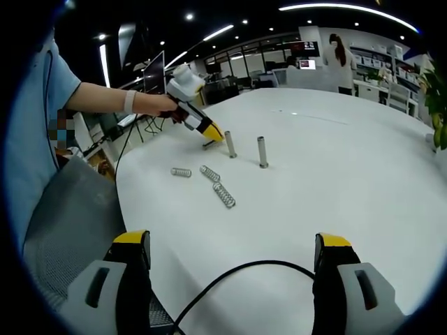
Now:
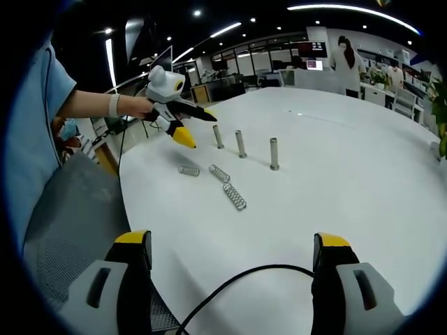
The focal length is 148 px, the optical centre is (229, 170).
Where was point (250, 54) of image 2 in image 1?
[243, 56]
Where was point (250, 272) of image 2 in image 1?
[243, 267]
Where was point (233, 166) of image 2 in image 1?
[224, 166]
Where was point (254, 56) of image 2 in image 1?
[247, 58]
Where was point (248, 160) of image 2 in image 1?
[239, 159]
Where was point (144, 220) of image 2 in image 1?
[138, 221]
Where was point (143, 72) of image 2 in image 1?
[137, 78]
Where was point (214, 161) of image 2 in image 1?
[205, 162]
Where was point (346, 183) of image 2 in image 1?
[338, 179]
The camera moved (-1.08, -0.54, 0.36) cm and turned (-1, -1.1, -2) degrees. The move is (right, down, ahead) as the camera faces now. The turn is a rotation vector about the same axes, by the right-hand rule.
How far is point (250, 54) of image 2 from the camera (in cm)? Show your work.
Same point in image 1: (243, 56)
Lens distortion: too large to triangulate
Depth ~ 433.3 cm
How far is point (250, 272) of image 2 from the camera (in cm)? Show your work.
Same point in image 1: (243, 267)
Lens distortion: too large to triangulate
Depth ~ 13.1 cm
